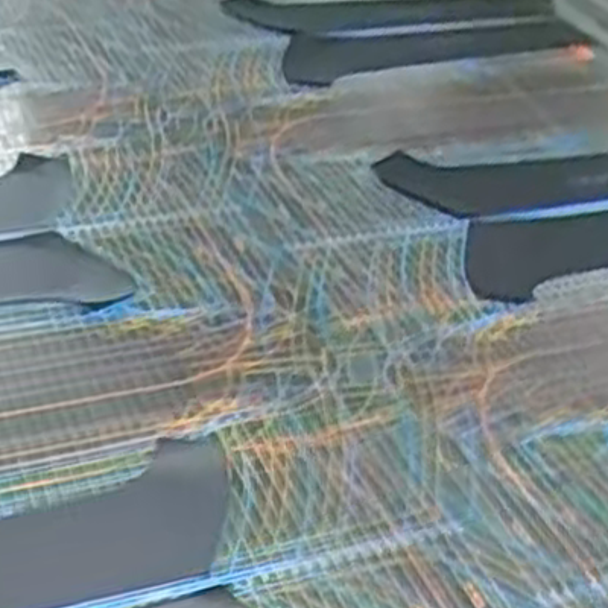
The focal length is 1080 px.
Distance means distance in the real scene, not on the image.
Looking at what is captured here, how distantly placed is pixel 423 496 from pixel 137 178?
44.5 centimetres

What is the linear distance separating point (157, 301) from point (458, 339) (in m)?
0.244

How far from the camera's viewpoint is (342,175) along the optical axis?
3.572 ft

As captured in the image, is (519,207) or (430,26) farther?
(430,26)

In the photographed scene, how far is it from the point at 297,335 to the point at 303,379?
0.178 feet

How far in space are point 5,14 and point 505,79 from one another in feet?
1.934

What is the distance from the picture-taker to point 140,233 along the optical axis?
942 mm

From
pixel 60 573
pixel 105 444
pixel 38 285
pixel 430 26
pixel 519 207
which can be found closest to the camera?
pixel 60 573

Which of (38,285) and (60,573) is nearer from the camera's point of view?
(60,573)

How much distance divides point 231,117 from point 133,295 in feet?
1.076

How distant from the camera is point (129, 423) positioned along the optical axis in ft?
2.487

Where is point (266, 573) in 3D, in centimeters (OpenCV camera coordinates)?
(-2.3, 16.9, 66.7)

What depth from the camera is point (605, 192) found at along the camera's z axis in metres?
1.111

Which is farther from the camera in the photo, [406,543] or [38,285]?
[38,285]

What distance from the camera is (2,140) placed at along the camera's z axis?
1.061 metres

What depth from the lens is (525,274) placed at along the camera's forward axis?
974 millimetres

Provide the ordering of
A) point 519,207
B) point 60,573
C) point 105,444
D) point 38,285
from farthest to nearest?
point 519,207
point 38,285
point 105,444
point 60,573

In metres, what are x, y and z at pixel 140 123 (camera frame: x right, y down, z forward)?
(-0.166, -0.179, 1.106)

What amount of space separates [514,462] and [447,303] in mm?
184

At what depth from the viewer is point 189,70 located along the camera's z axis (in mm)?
1281

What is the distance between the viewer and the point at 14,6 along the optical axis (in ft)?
4.380

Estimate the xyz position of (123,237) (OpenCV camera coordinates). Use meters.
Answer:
(-0.155, -0.056, 0.931)

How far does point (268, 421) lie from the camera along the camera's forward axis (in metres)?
0.779
